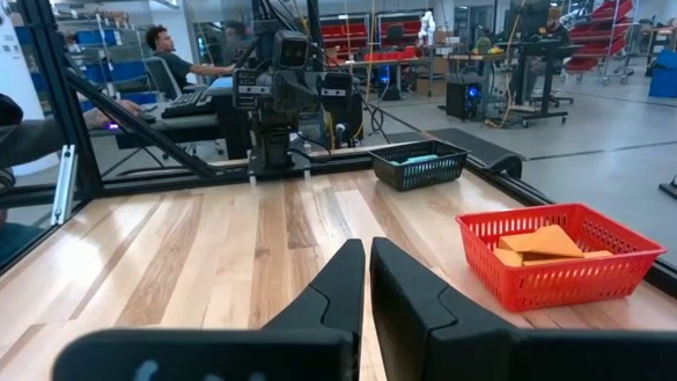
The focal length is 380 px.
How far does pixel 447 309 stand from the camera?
0.215 ft

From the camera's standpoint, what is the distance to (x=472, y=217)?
1.398ft

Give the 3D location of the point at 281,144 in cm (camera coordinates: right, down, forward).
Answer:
(-11.2, -9.2, 74.8)

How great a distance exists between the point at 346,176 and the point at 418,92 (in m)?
4.042

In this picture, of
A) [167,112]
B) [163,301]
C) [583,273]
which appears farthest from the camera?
[167,112]

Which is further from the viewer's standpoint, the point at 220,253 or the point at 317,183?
the point at 317,183

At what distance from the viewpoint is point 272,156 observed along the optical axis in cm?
75.6

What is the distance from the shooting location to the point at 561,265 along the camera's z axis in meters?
0.342

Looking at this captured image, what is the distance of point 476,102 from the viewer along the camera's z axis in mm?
4098

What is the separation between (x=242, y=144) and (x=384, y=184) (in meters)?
0.611

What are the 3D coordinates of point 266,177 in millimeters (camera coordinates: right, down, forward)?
(-145, -26, 761)

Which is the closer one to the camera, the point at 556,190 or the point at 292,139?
the point at 292,139

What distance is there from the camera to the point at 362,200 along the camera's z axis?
0.639 m

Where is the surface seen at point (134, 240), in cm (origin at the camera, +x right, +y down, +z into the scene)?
(-30.4, 7.4, 55.4)

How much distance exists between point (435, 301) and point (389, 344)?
1.9 cm

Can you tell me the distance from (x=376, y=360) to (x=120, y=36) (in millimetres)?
4152

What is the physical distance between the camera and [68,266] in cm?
49.2

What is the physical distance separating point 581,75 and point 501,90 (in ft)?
4.505

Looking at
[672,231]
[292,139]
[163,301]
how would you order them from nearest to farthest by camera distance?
1. [163,301]
2. [292,139]
3. [672,231]

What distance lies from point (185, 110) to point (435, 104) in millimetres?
3879

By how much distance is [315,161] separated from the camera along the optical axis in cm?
80.3

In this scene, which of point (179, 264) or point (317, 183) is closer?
point (179, 264)

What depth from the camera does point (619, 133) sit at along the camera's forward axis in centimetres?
367.0
